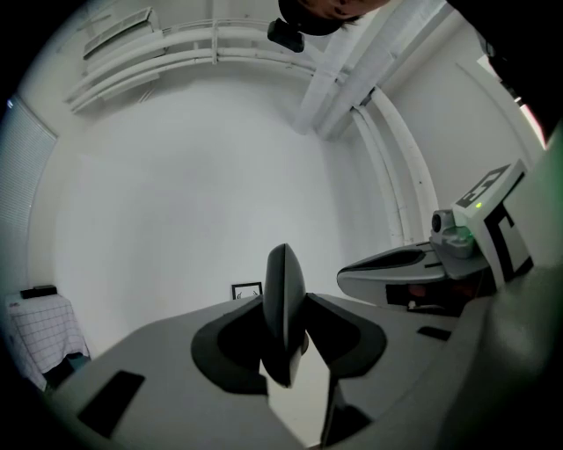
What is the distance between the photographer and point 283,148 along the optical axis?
827mm

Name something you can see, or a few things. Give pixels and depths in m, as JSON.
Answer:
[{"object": "mouse", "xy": [284, 308], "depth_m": 0.077}]

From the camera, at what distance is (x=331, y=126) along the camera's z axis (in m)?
0.822

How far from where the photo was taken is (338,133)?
935 millimetres

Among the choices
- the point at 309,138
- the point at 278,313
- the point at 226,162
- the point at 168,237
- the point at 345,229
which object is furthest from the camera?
the point at 309,138

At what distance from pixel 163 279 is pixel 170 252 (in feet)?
0.495

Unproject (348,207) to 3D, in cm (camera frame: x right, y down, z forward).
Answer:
(46.0, -13.0, 86.0)

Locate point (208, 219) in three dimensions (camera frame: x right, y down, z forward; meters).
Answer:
(-0.386, -0.038, 0.637)

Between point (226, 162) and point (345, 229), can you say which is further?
point (345, 229)

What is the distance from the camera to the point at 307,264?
71.6 cm

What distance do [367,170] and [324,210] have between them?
531 millimetres

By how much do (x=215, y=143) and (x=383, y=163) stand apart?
99.3cm

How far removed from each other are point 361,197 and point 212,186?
3.361ft

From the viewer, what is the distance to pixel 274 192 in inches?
29.43

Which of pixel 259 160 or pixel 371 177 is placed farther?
pixel 371 177

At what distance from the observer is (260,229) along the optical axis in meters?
0.693

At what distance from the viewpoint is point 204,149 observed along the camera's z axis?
0.696 meters

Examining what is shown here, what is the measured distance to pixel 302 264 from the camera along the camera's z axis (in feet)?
2.326
